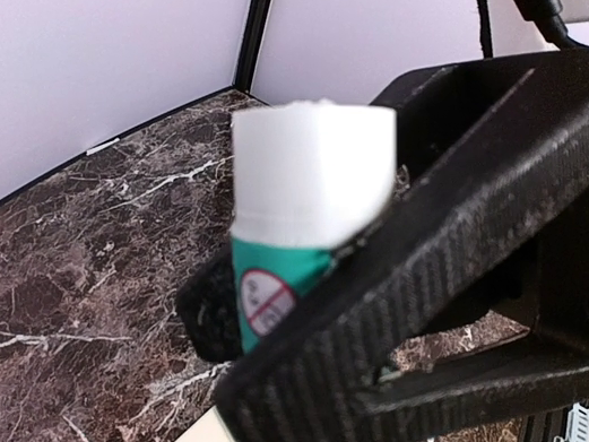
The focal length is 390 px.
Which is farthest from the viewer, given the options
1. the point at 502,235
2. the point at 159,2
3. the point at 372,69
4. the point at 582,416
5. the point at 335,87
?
the point at 335,87

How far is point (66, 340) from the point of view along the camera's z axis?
1.092 ft

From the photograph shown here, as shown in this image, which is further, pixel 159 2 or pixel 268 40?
pixel 268 40

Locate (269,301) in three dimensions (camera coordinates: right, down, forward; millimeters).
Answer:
(-3, 10, 48)

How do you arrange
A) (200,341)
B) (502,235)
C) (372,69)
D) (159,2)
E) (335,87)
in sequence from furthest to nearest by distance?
(335,87) > (372,69) > (159,2) > (200,341) > (502,235)

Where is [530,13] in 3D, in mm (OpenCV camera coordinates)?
(53, -48, 68)

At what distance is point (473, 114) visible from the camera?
83 millimetres

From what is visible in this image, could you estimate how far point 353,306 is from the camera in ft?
0.127

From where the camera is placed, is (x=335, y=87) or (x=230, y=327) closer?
(x=230, y=327)

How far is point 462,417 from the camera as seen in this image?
47 millimetres

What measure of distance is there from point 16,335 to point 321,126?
0.419m

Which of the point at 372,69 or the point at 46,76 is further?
the point at 372,69

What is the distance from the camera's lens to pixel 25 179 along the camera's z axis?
474 mm

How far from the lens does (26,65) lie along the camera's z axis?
38.8cm

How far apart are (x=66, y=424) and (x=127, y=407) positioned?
0.062 m

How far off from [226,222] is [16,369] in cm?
31.3

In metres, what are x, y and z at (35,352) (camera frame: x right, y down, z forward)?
(-0.260, 0.129, 0.314)

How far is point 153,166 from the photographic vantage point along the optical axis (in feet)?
1.799

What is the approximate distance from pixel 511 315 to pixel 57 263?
0.449 m

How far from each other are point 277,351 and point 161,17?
64.8cm

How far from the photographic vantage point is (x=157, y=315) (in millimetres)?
384

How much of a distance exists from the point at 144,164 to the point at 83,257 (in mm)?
189

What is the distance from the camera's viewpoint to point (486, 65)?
7.4cm
